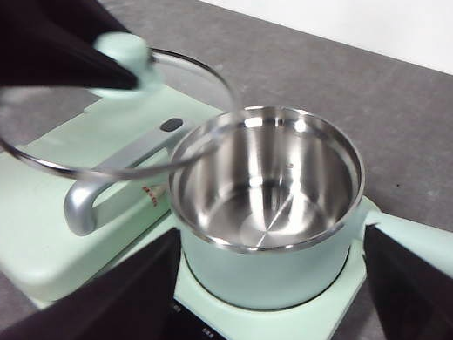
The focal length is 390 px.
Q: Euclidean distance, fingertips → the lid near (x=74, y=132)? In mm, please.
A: 371
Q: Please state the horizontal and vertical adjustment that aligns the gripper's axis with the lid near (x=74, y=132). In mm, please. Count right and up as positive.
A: (-212, -69)
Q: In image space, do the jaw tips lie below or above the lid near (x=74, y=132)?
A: below
